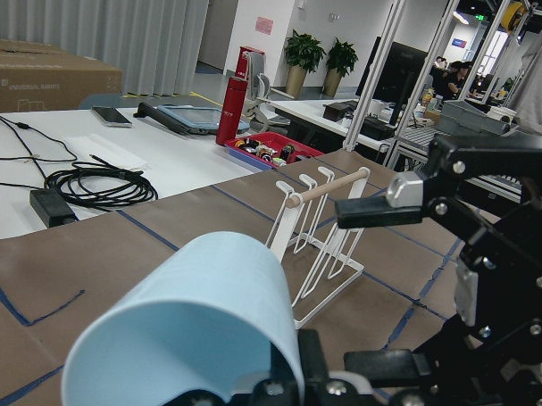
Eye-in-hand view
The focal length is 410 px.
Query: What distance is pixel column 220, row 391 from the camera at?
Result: Roughly 17.1 cm
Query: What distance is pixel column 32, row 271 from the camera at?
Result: Roughly 52.7 cm
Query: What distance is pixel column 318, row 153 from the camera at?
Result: Roughly 147.2 cm
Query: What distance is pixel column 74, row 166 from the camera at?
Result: Roughly 96.1 cm
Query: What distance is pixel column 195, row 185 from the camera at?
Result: Roughly 106.2 cm
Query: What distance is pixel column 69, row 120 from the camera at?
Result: Roughly 122.2 cm
